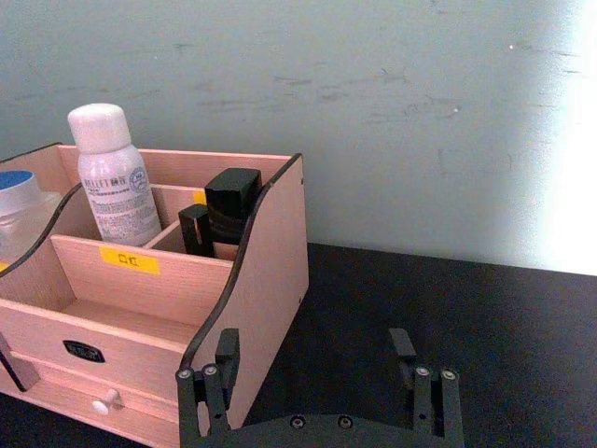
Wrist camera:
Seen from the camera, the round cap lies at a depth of 9 inches.
